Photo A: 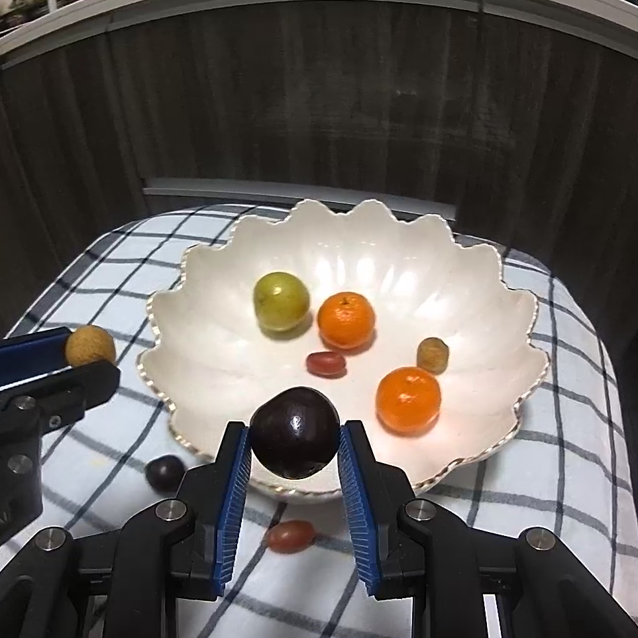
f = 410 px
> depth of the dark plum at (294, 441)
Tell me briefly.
Depth: 11.1 centimetres.
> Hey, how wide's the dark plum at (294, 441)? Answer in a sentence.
It measures about 2.7 centimetres.
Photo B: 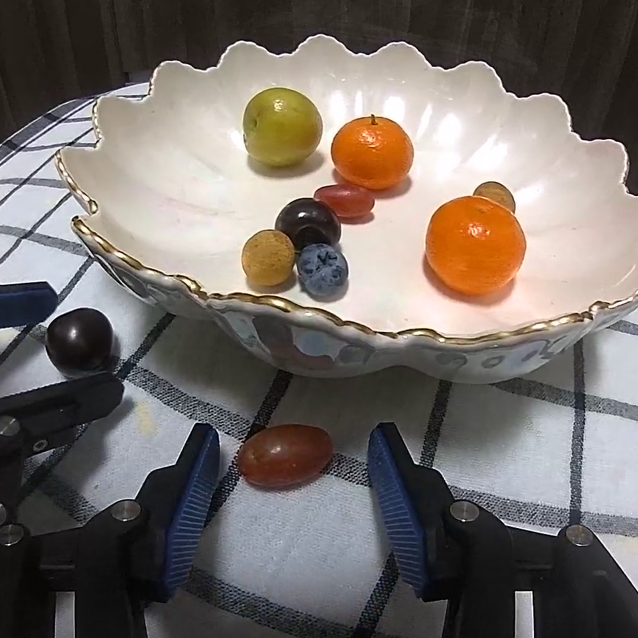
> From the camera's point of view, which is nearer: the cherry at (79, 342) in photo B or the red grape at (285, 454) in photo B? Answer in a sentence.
I'd say the red grape.
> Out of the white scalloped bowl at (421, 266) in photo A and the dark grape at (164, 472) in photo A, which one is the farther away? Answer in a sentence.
The white scalloped bowl is deeper.
